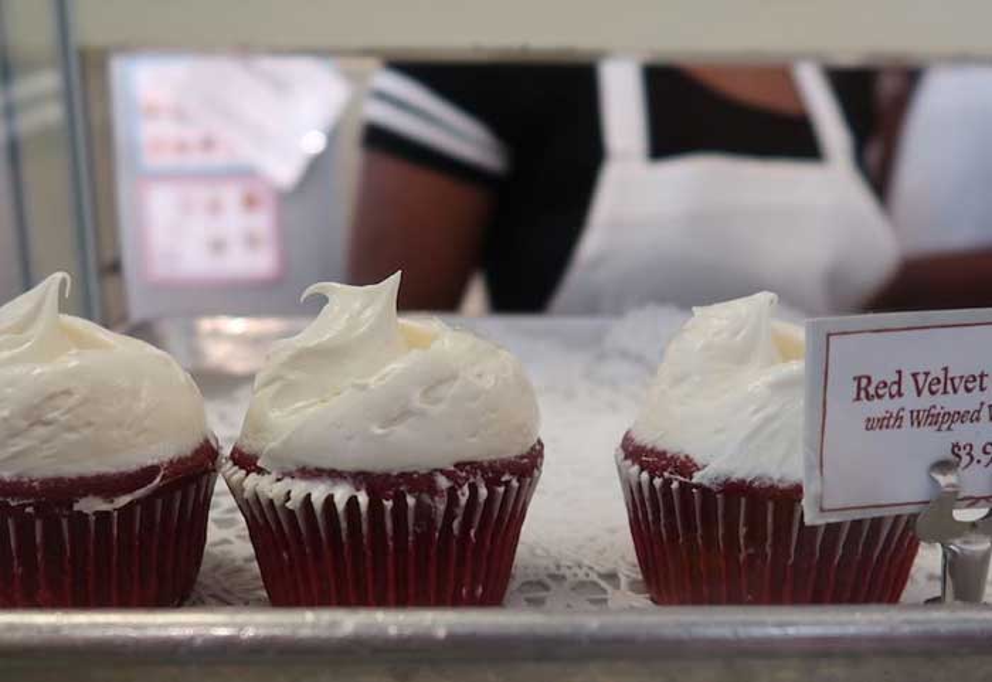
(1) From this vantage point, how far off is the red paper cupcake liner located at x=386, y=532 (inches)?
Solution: 16.7 inches
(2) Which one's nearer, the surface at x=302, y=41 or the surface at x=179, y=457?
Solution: the surface at x=179, y=457
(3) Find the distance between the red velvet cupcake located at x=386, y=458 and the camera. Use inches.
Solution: 16.4 inches
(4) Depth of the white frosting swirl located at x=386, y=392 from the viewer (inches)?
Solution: 16.3 inches
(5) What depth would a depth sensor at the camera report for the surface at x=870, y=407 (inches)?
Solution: 15.1 inches
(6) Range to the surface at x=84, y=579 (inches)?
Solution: 16.7 inches
